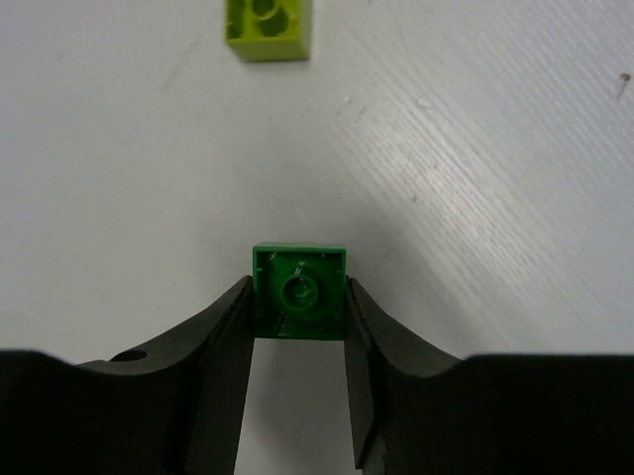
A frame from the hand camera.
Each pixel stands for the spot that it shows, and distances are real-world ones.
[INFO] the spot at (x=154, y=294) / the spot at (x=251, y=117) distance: 4.0 inches
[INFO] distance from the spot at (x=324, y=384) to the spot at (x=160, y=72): 6.7 inches
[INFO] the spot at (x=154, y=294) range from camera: 7.7 inches
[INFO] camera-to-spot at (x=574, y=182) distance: 6.2 inches
